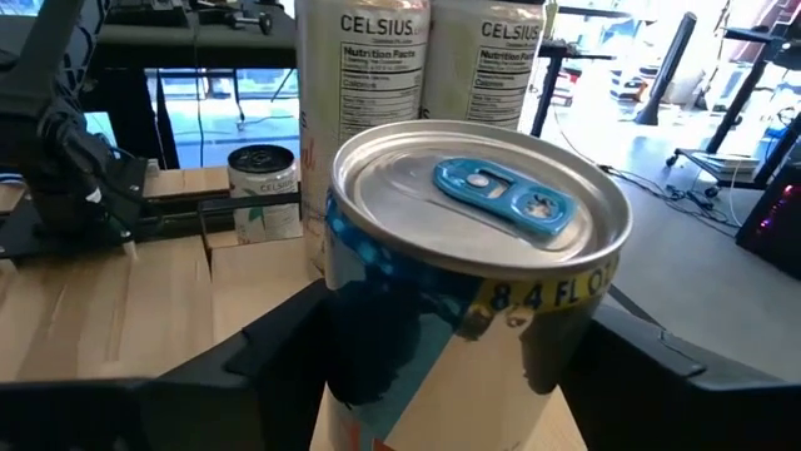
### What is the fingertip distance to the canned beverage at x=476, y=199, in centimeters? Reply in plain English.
The distance from the fingertips to the canned beverage at x=476, y=199 is 3.9 cm.

